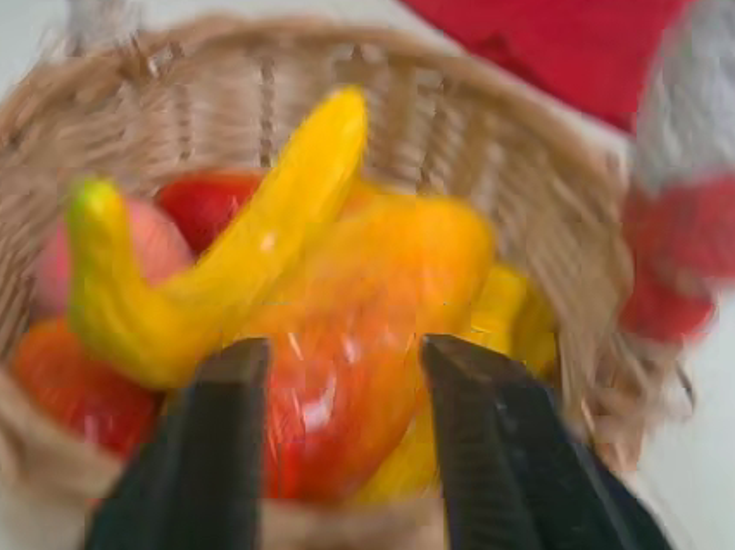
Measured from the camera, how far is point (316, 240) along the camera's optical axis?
0.662 feet

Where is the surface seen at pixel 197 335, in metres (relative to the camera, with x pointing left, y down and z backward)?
(0.044, 0.016, -0.172)

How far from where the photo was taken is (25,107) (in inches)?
7.70

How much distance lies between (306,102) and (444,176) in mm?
62

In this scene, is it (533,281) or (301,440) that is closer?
(301,440)

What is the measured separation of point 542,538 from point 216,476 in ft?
0.10

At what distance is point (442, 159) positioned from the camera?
276mm

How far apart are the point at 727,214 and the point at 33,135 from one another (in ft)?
0.61

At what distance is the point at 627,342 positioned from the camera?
130mm

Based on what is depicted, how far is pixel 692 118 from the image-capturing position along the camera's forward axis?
0.354 ft

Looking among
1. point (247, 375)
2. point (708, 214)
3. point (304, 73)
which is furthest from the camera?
point (304, 73)

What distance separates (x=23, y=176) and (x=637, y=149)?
171 mm

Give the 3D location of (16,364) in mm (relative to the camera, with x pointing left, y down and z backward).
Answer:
(93, 24, -171)

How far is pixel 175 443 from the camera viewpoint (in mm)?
67

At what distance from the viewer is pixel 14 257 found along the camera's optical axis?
0.639ft

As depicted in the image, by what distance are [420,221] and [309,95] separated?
9.7 cm

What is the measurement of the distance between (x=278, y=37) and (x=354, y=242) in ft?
0.33

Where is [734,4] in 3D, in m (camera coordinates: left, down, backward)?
(-0.050, -0.037, -0.101)

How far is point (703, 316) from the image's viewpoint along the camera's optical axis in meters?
0.12

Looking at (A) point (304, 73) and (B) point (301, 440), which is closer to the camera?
(B) point (301, 440)

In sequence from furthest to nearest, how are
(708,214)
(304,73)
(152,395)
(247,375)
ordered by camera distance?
(304,73) → (152,395) → (708,214) → (247,375)

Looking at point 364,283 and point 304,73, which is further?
point 304,73

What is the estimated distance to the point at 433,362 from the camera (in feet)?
0.32
